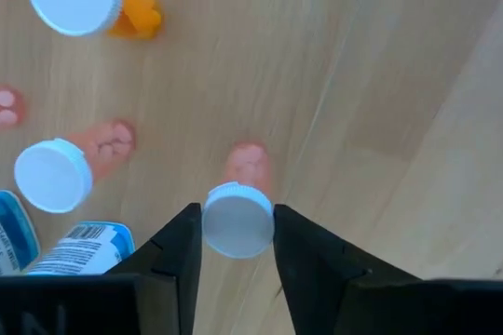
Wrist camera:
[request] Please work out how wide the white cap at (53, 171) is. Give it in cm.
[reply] 2.7 cm
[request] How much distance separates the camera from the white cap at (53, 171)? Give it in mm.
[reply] 108 mm
